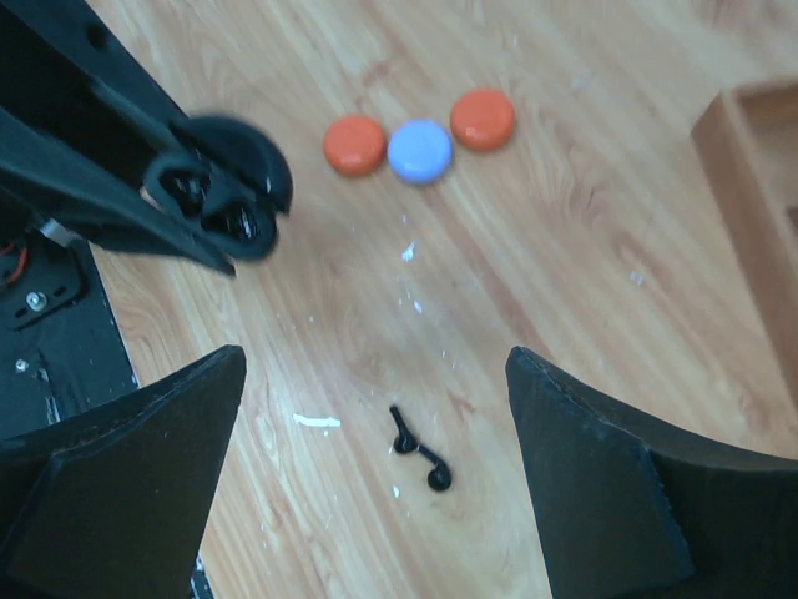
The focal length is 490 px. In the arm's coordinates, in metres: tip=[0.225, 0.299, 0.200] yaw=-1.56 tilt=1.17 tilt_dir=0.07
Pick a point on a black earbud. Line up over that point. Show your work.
Black earbud: at (405, 443)
Where the gripper would land: (421, 407)
Gap right in the picture ≈ -0.009 m
Gap up in the picture ≈ -0.024 m
Picture right, in the arm's axes = (cos(yaw), sin(yaw)) = (cos(-1.56), sin(-1.56)) = (0.011, -1.000)
Picture up, in the arm's axes = (-sin(yaw), cos(yaw)) = (1.000, 0.011)
Move = gap right * picture right + gap up * picture up = -0.009 * (0.011, -1.000) + (-0.024) * (1.000, 0.011) = (-0.024, 0.009) m
Target = tip + move = (0.225, 0.299) + (-0.024, 0.009) = (0.201, 0.308) m
Distance to move = sqrt((-0.024)^2 + 0.009^2) = 0.026 m
Already lined up (within 0.02 m)? 0.026 >= 0.02, so no
